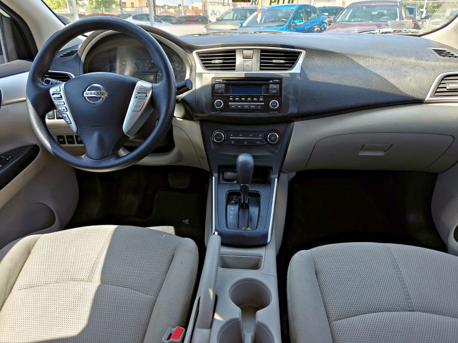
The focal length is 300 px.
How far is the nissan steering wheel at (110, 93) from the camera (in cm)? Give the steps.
Edge pixels: (100, 16), (100, 172)
Physical size ≈ 38.8 cm
Apparent size = 172 - 16 = 156 px
Distance = focal length · physical size / apparent size = 300 · 38.8 / 156 = 74.6 cm
